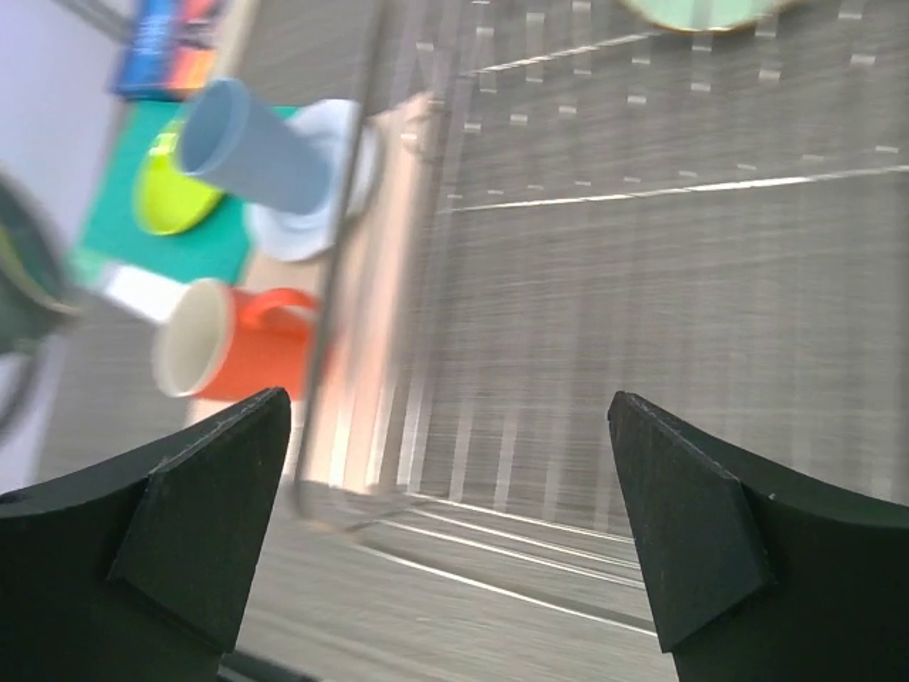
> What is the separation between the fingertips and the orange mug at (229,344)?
0.243 m.
